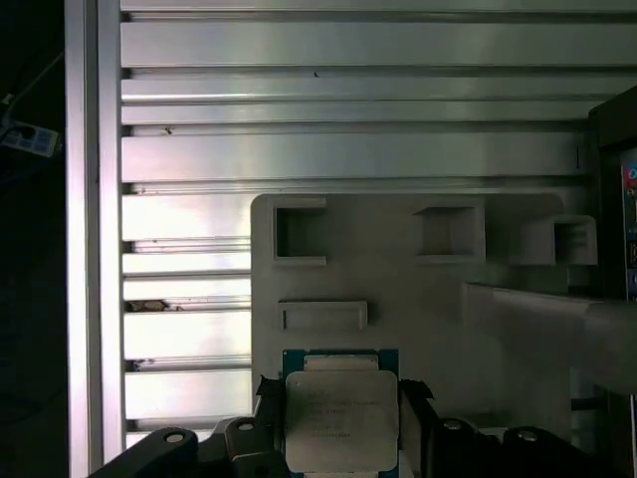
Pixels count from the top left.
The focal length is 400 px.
Between the cpu near x=340, y=423 and the spot at x=198, y=60, how much farther out is the latter?
That's about 0.123 metres.
Which of these two is further from the camera: the spot at x=481, y=201, the spot at x=346, y=136?
The spot at x=346, y=136 lies farther out.
In the actual world, the spot at x=517, y=135 is how far from the cpu near x=340, y=423?
Approximately 0.236 metres.
How much is the distance from the spot at x=366, y=455 to the spot at x=198, y=60?
Just about 0.261 metres.
What's the straight distance from the spot at x=346, y=136 over to the spot at x=365, y=281?
The distance is about 0.100 metres.
What distance separates the spot at x=371, y=162 from the camera?
I'd say 0.273 metres.
Tell me how far it is between the spot at x=371, y=162 and the spot at x=481, y=201.
Around 0.079 metres, point to point.
How much distance separates the camera from the spot at x=365, y=281?
Close to 0.264 metres.
